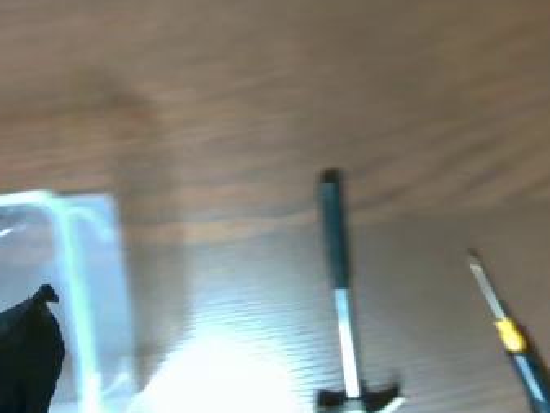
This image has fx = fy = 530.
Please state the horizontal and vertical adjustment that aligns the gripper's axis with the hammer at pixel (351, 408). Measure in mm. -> Right 30 mm / down 266 mm.
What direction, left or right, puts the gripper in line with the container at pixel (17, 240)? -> Left.
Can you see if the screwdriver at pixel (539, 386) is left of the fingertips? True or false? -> False.
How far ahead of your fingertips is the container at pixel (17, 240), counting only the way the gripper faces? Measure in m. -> Approximately 0.272 m.
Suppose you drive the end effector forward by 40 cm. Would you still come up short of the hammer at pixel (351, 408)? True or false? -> False.
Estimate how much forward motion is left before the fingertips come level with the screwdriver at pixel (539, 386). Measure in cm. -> Approximately 20.1 cm.
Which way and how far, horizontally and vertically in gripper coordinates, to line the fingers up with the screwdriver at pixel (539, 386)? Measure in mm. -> Right 163 mm / down 240 mm.
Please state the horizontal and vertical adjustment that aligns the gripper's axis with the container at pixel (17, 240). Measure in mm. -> Left 230 mm / down 166 mm.
